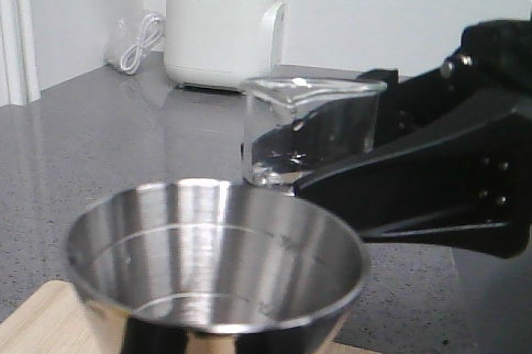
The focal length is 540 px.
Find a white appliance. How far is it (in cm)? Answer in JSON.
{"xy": [222, 36], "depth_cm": 92.9}
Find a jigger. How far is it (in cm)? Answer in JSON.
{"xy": [213, 284], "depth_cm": 10.8}
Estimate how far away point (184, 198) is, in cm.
10.1
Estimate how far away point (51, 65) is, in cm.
94.4
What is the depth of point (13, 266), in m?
0.43
